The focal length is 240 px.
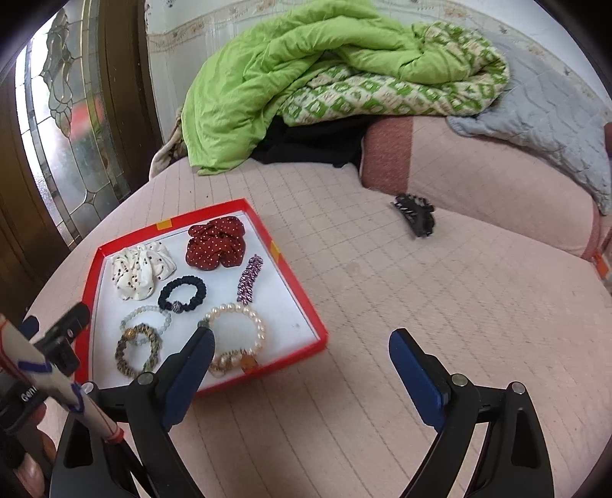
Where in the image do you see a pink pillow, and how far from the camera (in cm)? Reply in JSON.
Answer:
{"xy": [478, 172], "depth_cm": 35.9}

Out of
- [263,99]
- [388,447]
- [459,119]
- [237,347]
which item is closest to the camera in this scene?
[388,447]

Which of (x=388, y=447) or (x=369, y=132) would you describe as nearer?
(x=388, y=447)

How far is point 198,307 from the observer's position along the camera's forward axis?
23.4cm

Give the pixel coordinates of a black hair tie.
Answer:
(183, 294)

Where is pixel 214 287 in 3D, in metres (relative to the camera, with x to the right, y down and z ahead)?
(-0.101, 0.026, 0.255)

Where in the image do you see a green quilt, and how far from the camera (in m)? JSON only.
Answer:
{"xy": [306, 65], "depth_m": 0.399}

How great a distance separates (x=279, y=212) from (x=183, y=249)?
16.1cm

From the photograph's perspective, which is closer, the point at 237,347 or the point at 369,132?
the point at 237,347

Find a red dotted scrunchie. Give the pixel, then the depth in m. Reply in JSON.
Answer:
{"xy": [216, 243], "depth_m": 0.260}

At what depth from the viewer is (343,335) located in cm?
22.2

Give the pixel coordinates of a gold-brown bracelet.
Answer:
(137, 354)

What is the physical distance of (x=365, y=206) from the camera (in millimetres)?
401

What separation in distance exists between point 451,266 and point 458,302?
0.065 metres

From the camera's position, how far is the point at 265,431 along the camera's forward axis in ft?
0.508

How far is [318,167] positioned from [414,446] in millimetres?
504

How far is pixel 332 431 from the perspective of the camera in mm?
155

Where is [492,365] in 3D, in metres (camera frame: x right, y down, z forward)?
(0.210, 0.111, 0.178)

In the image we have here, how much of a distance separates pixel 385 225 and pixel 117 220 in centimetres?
53.6

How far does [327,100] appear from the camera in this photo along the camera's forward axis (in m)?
0.398

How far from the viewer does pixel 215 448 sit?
0.456 ft

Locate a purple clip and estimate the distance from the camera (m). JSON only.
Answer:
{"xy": [249, 282], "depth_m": 0.252}

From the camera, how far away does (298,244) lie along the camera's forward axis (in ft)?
1.044
